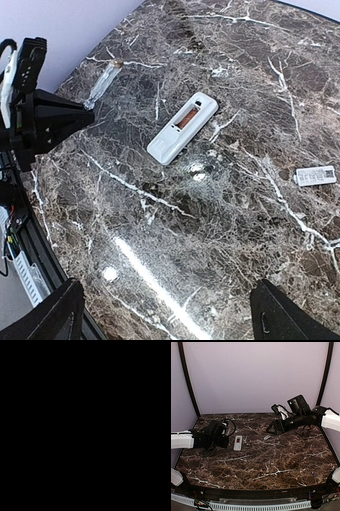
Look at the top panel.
[INFO] L/R of the reddish batteries at 188,118 w.r.t. gripper: right
[INFO] distance from fingertips to the remote at 173,139 (centimetres): 29.3
[INFO] estimated depth of the reddish batteries at 188,118 (centimetres): 37.7
